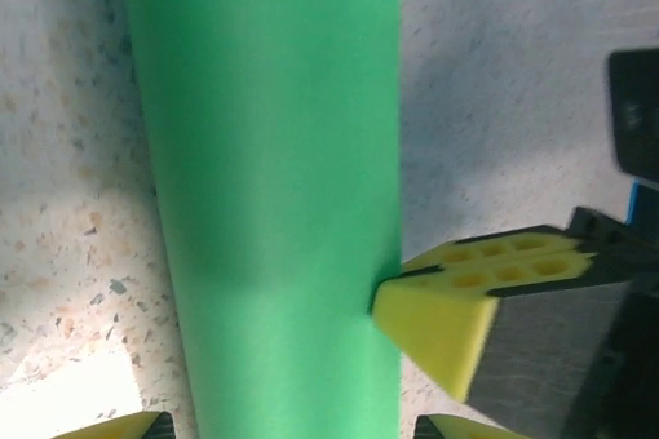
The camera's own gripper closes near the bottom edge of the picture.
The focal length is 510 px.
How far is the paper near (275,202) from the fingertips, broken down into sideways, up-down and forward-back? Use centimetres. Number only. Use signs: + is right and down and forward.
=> -0.5, -2.7, 4.9
